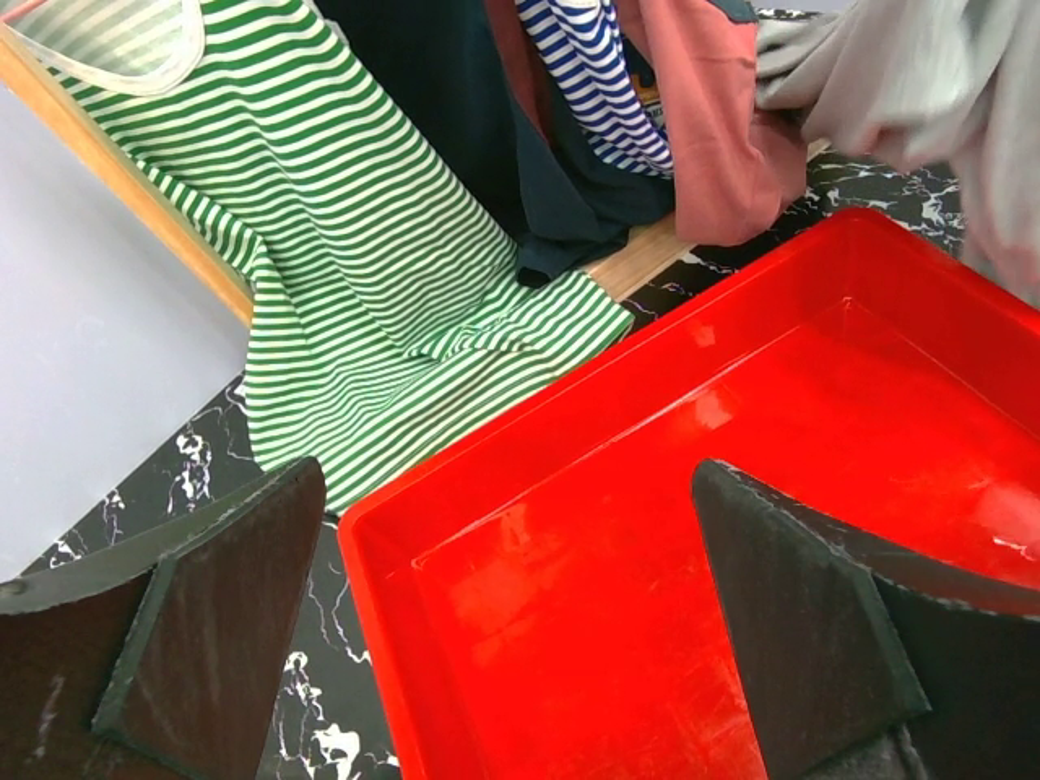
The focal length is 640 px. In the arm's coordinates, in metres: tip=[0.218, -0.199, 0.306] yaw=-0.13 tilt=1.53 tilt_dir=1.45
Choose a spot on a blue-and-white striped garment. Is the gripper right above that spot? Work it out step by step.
Blue-and-white striped garment: pixel (576, 33)
Spot straight below the gripper: (684, 718)
Error right in the image ≈ 0.022 m, after correcting for the viewing angle (in raw pixels, the point is left of the landing spot)
Error up in the image ≈ 0.290 m
Image right, in the arm's axes = (cos(yaw), sin(yaw)) = (cos(-0.13), sin(-0.13)) = (0.992, -0.130)
Image up, in the arm's axes = (-sin(yaw), cos(yaw)) = (0.130, 0.992)
Move = error right × image right + error up × image up = 0.022 × (0.992, -0.130) + 0.290 × (0.130, 0.992) = (0.060, 0.285) m
Goal = tip + move = (0.218, -0.199) + (0.060, 0.285) = (0.278, 0.086) m
Distance to move = √(0.060² + 0.285²) = 0.291 m
Lined up (within 0.02 m)? 0.291 ≥ 0.02, so no
